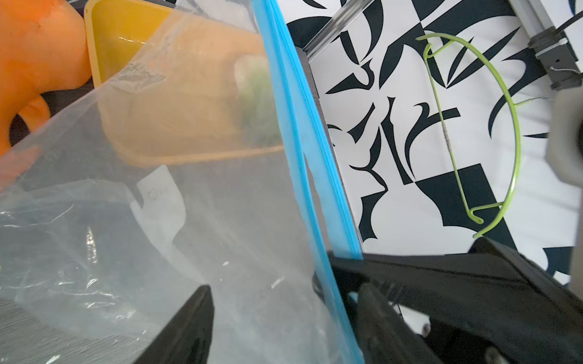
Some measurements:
the spot at pixel (x=400, y=68) depth (meters) ... 0.582
farther from viewpoint the spot at pixel (x=189, y=329) vs the spot at pixel (x=8, y=38) ... spot at pixel (x=8, y=38)
foreground pick, the spot at pixel (x=530, y=50) vs the spot at pixel (x=24, y=56) ... spot at pixel (x=24, y=56)
